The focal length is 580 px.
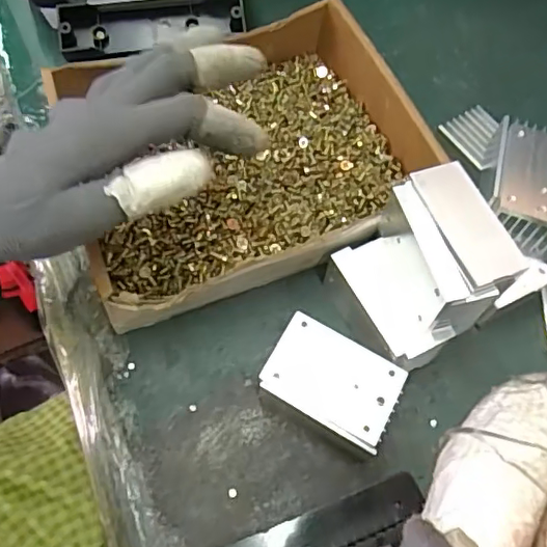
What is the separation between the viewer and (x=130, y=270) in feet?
1.114

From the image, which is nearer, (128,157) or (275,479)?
(128,157)

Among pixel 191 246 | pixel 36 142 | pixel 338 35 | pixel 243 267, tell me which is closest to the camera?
pixel 36 142

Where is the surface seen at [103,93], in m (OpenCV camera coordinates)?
(-0.082, -0.086, 0.264)

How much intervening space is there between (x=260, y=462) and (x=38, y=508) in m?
0.215

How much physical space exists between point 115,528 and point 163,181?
0.184 metres

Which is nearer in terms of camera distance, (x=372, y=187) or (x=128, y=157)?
(x=128, y=157)

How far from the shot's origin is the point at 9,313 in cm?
74.0

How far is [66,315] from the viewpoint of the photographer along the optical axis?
351 mm

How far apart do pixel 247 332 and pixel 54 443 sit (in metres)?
0.228

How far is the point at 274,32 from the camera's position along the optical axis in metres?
0.395

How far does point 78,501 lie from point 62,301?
7.01 inches

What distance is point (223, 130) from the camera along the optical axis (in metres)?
0.265

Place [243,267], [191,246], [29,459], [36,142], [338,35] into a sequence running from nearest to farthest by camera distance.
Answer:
[36,142] → [243,267] → [191,246] → [338,35] → [29,459]

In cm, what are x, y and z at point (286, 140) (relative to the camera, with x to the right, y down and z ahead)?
(0.9, -9.2, 39.0)

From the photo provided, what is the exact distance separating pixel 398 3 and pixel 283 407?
1.102 feet

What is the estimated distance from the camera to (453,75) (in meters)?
0.444

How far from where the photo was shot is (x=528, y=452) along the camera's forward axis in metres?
0.120

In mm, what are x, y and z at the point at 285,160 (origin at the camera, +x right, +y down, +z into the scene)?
(8, -77, 384)

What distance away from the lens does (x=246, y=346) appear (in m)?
0.350

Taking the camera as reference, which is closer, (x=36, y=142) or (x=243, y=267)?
(x=36, y=142)

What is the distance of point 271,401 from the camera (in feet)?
1.107

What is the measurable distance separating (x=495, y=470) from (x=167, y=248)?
0.859 ft
